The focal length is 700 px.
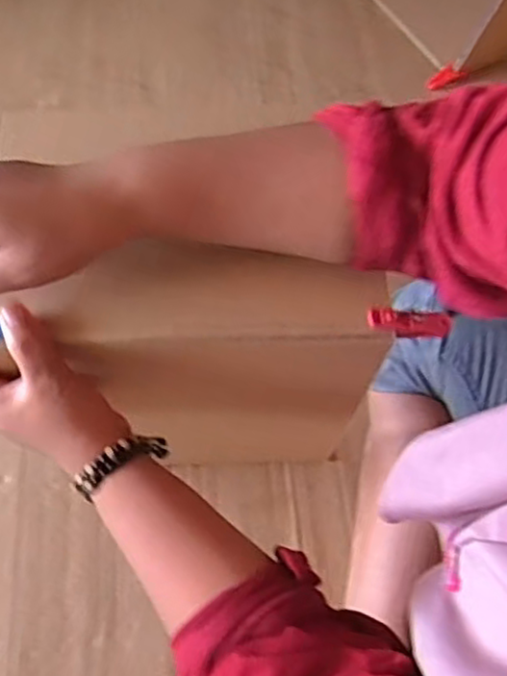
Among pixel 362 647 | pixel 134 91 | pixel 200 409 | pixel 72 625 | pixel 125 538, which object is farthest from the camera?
pixel 134 91

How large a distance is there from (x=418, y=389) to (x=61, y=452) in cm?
32.4

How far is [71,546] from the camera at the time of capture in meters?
0.633

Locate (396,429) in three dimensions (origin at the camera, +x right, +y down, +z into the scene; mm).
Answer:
(121, 78, 595)

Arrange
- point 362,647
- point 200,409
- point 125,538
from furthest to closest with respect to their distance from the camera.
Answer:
point 200,409
point 125,538
point 362,647

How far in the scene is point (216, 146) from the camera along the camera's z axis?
1.327 feet

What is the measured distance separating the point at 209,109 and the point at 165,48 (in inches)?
4.74

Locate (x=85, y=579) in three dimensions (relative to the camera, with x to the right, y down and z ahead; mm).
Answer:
(-155, 223, 619)

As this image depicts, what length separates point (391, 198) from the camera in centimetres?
39.1

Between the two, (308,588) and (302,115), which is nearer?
(308,588)

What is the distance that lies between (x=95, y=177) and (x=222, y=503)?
0.374 m

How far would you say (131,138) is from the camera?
0.924 m

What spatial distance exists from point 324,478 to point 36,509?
284 millimetres

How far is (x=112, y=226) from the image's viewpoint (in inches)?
15.71

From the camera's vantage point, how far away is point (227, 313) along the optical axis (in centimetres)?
43.6

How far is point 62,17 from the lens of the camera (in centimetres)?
99.9

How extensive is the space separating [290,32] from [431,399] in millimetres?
636

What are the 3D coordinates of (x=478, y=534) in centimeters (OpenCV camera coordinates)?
(10.9, 9.6, 34.0)

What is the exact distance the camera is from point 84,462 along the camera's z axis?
421mm

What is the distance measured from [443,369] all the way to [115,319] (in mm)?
298

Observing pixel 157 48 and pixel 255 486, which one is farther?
pixel 157 48

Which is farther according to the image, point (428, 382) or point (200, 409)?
point (428, 382)

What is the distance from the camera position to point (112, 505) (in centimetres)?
41.1
